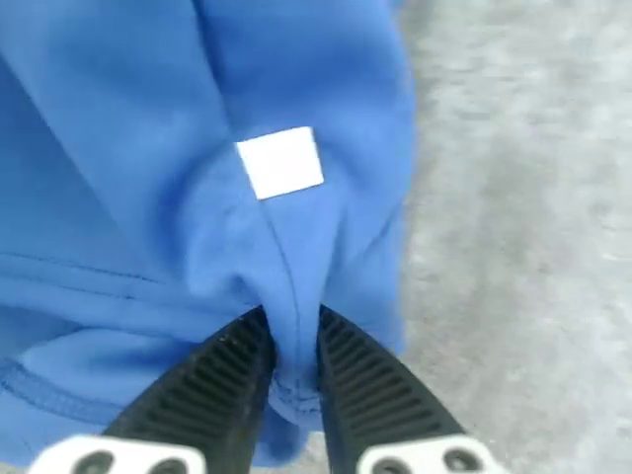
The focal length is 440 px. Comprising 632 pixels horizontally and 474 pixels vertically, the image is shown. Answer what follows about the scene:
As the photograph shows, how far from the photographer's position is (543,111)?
0.483ft

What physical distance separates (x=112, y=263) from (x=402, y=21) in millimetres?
115

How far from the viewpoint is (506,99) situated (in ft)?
0.474

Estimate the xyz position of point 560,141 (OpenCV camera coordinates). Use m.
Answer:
(0.080, -0.033, 0.152)

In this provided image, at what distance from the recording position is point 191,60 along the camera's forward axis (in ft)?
0.402

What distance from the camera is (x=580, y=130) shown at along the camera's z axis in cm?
15.1

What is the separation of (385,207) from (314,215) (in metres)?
0.023

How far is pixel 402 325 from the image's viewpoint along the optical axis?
17.4 cm

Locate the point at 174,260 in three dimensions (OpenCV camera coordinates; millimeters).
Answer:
(-46, 7, 136)

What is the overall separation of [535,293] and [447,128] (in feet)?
0.253

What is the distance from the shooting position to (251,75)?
12.7 cm

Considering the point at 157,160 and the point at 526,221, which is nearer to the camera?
the point at 157,160

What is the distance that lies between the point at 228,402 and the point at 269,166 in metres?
0.067

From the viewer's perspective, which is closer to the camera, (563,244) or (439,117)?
(439,117)

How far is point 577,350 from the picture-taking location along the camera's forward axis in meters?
0.188

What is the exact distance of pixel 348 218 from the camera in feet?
0.444

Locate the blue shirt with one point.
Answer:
[247, 197]

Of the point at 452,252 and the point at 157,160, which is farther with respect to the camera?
the point at 452,252
